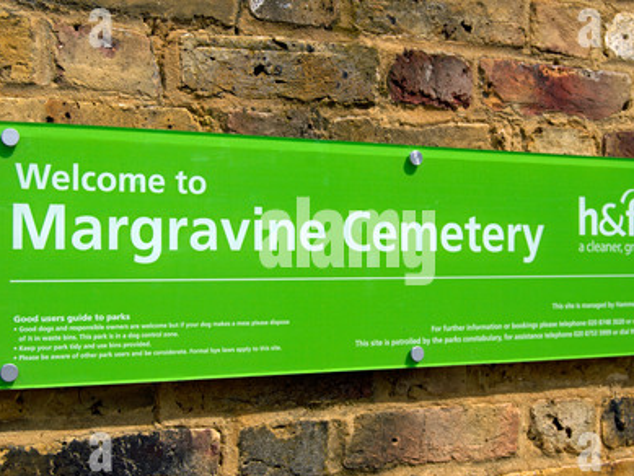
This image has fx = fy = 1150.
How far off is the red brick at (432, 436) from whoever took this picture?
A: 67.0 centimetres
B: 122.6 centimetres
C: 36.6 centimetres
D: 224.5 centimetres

B

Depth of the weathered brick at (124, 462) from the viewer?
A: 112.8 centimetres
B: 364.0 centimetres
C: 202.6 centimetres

A

